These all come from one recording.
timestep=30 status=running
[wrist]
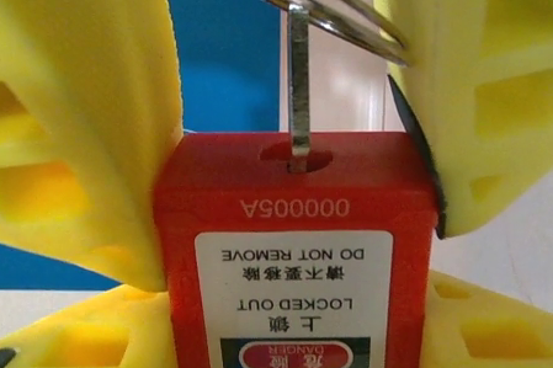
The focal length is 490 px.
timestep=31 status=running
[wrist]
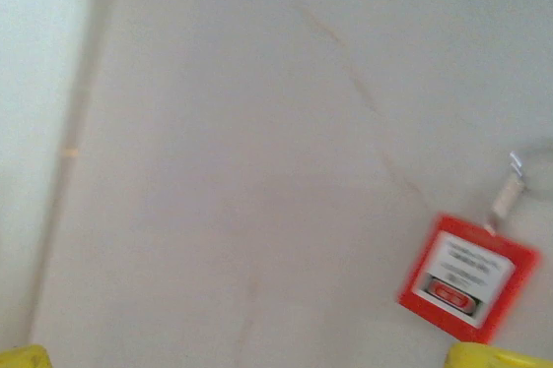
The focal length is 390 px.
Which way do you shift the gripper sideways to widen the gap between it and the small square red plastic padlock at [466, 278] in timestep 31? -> left
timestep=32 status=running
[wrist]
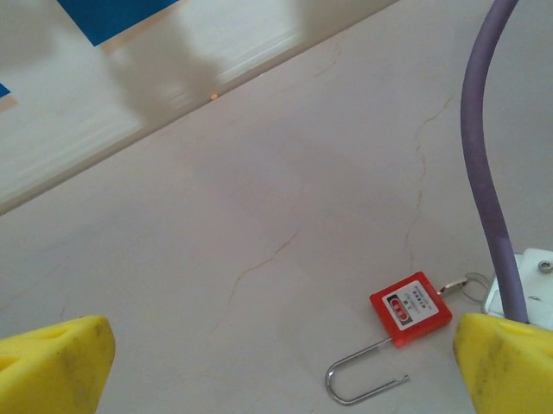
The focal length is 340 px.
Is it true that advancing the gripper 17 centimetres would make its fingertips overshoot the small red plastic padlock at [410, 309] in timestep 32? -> yes
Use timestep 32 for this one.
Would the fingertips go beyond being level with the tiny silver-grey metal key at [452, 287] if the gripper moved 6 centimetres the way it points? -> no
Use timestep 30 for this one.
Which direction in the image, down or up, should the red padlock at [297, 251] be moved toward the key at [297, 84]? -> up
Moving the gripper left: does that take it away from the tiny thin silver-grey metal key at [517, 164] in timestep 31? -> yes
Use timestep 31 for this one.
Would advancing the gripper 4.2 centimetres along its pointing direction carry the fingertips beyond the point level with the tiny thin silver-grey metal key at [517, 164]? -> no
